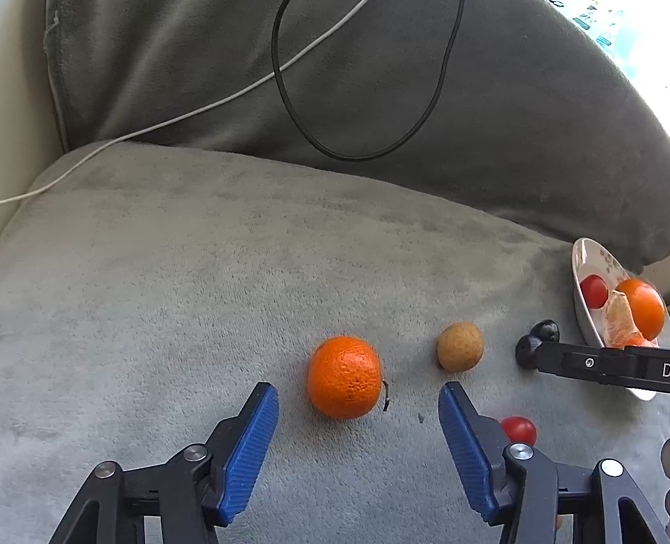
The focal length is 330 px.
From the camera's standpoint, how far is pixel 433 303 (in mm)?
197

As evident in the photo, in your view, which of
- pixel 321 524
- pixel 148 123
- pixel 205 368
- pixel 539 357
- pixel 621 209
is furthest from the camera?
pixel 621 209

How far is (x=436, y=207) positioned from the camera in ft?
0.828

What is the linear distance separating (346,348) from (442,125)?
0.630ft

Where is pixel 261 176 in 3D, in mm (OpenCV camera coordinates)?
(-50, -64, 211)

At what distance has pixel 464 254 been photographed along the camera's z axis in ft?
0.756

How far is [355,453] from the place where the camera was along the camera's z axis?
0.442ft

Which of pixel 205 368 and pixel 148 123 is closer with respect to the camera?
pixel 205 368

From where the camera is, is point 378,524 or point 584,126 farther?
point 584,126

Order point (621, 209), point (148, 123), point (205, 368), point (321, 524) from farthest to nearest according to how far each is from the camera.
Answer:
point (621, 209) → point (148, 123) → point (205, 368) → point (321, 524)

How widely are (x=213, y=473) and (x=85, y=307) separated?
12.2 cm

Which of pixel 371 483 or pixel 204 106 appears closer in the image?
pixel 371 483

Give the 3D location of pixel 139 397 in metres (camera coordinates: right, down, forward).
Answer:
(-0.089, 0.053, 0.120)

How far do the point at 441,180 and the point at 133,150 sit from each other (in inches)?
10.08

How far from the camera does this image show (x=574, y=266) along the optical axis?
226 mm

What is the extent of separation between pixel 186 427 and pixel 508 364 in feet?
0.632

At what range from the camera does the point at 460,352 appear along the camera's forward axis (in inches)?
6.27

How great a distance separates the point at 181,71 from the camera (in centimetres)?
17.4

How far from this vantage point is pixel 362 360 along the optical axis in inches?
5.11

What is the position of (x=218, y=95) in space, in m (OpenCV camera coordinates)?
(-0.085, -0.128, 0.200)

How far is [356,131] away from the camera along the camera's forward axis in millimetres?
235

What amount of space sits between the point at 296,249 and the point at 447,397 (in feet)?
0.392

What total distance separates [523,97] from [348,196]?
16.1 cm
